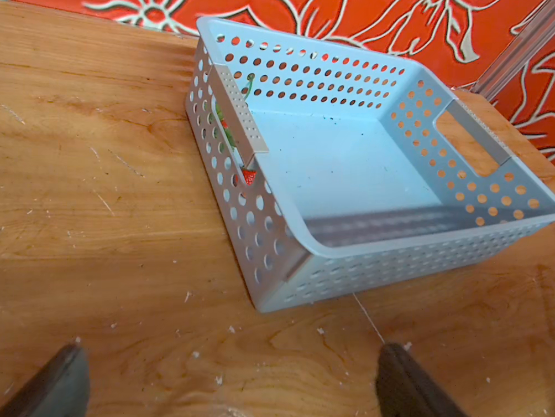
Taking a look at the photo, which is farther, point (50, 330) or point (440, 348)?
point (440, 348)

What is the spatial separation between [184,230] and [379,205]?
0.199m

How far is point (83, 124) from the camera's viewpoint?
268mm

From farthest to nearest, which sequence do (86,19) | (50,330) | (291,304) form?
1. (86,19)
2. (291,304)
3. (50,330)

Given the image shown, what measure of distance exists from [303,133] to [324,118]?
0.050 metres

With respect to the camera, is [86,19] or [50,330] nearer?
[50,330]

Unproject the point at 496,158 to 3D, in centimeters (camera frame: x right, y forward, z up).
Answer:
(20.8, 38.4, 4.9)

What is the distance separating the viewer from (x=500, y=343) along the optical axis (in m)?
0.341

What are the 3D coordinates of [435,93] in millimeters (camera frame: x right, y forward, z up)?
(171, 420, 120)

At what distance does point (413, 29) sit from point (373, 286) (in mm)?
464

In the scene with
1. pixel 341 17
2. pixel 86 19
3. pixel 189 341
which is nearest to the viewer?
pixel 189 341

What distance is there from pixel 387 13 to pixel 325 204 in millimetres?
366

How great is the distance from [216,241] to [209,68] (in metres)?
0.122

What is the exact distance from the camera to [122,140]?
0.277 m

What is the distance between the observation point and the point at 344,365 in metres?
0.259

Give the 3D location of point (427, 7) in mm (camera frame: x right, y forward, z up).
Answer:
(232, 576, 295)

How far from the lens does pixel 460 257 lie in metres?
0.332

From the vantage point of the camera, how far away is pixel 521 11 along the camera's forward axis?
672 millimetres

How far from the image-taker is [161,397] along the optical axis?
0.645 feet

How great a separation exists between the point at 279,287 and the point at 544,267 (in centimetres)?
35.8

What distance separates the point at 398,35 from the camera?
1.956ft

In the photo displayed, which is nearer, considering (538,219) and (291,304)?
(291,304)

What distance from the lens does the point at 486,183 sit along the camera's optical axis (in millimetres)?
393
